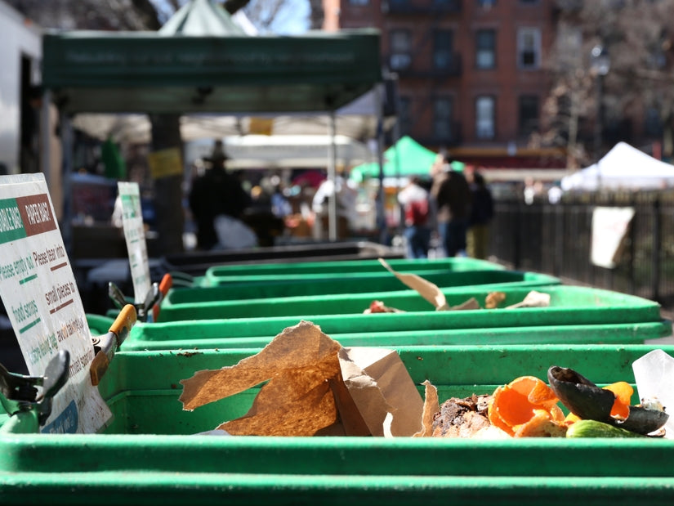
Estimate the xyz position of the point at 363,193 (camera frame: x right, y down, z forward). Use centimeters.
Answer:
(98, -217, 3480)

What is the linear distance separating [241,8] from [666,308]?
23.5ft

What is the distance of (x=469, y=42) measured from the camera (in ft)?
173

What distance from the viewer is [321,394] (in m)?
2.15

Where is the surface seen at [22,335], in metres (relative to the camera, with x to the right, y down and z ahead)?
(-0.57, 0.15, 1.72)

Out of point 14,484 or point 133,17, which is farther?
point 133,17

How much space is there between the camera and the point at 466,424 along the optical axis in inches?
80.9

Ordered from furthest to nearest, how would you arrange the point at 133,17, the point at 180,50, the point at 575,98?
the point at 575,98, the point at 133,17, the point at 180,50

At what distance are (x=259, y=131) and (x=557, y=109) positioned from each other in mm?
38282

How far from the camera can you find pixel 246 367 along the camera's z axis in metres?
2.06

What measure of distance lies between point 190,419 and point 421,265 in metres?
2.95

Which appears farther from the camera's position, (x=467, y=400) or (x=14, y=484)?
(x=467, y=400)

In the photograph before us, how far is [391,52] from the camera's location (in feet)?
173

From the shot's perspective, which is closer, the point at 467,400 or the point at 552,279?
the point at 467,400

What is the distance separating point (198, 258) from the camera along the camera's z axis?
21.1 feet

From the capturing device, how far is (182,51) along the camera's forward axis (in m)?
7.70

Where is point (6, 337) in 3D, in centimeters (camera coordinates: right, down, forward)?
(-370, 94, 1066)

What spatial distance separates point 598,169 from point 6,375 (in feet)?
73.2

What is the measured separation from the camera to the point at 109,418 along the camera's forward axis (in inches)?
82.6

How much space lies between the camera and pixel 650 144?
5321 centimetres

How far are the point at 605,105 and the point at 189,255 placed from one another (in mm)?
42317

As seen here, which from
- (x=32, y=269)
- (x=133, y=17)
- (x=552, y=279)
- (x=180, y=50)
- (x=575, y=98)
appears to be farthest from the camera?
(x=575, y=98)

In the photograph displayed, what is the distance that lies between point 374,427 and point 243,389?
0.30 metres
